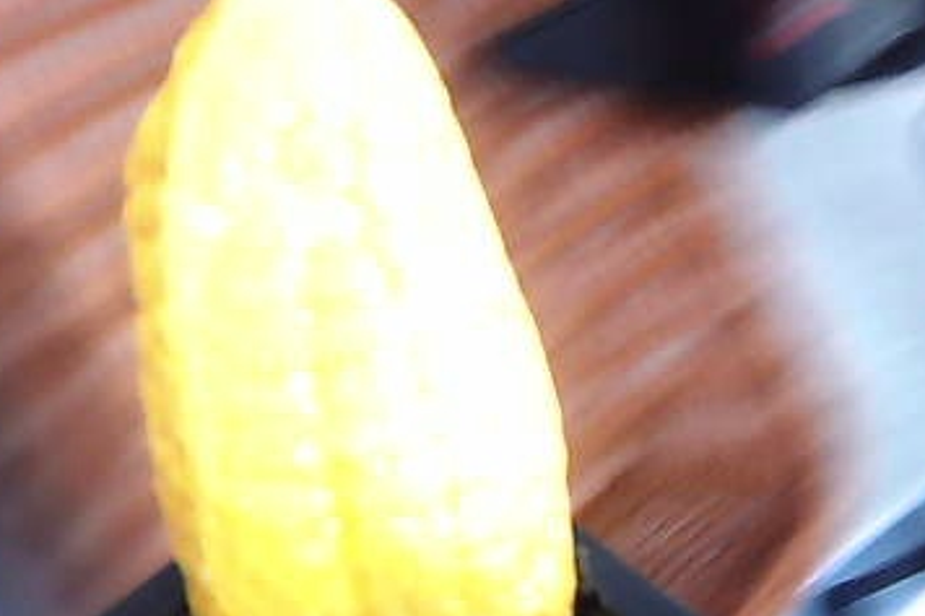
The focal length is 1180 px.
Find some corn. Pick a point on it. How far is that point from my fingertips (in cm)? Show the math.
Where the fingertips would meet: at (395, 570), depth ≈ 13.3 cm
Corn: at (349, 461), depth ≈ 11.0 cm
Forward = object depth - fingertip depth = 11.0 - 13.3 = -2.3 cm
Right of the fingertips ≈ -0.4 cm
Down from the fingertips ≈ -1.5 cm
Distance = sqrt(forward^2 + right^2 + down^2) = sqrt((-2.3)^2 + (-0.4)^2 + (-1.5)^2) = 2.8 cm
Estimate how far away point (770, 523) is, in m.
0.353
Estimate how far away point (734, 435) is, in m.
0.365
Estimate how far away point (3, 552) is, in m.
0.319
